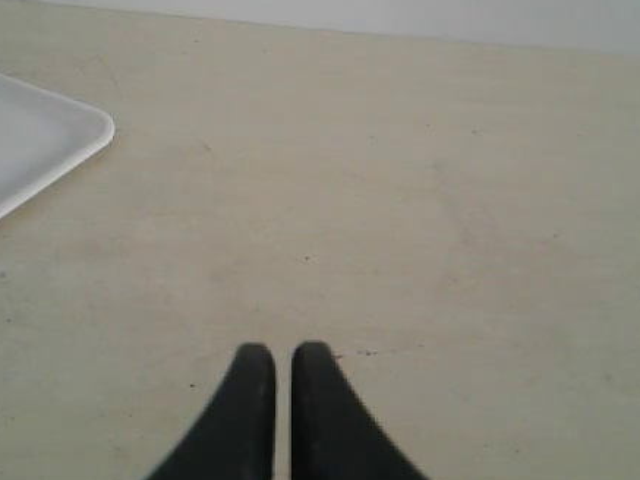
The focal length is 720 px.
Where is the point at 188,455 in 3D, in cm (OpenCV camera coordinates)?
(-1.5, 2.4, 8.3)

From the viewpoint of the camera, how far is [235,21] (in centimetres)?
65.8

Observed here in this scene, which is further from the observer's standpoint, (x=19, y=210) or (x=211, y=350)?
(x=19, y=210)

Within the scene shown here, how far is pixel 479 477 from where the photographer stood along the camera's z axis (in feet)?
0.987

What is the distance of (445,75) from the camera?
24.15 inches

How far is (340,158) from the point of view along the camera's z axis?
48.7 centimetres

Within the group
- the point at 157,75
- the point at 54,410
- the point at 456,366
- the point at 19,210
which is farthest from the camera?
the point at 157,75

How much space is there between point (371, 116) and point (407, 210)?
0.393 feet

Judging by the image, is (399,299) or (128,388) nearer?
(128,388)

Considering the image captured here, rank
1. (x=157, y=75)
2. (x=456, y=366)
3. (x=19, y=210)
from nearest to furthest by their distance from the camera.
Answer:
1. (x=456, y=366)
2. (x=19, y=210)
3. (x=157, y=75)

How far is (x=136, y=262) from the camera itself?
1.249 ft

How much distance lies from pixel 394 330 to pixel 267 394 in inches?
10.51

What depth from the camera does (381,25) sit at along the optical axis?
2.170 feet

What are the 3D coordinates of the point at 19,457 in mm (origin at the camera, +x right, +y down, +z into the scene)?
(-117, 84, 284)

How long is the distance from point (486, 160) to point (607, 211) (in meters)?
0.084

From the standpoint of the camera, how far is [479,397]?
0.334 m

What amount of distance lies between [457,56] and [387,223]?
27.8cm

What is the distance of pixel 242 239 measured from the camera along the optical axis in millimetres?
406

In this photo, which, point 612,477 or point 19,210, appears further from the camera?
point 19,210

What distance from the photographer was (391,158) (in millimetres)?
494

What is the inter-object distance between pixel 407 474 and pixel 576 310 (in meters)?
0.332

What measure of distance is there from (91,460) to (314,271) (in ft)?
0.499

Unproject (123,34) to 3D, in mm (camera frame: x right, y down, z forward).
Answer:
(-170, -178, 613)
